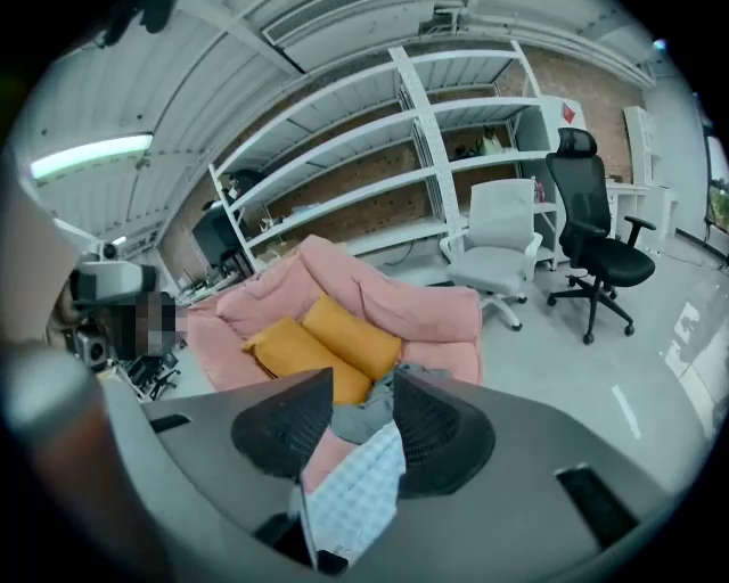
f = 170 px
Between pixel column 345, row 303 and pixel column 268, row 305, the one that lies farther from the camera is pixel column 345, row 303.
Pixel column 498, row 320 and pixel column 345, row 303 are 1.07 m apart.
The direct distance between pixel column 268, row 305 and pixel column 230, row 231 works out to 2.05 m.
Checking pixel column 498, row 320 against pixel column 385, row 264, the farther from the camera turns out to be pixel column 385, row 264.
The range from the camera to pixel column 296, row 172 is 1.32 m.
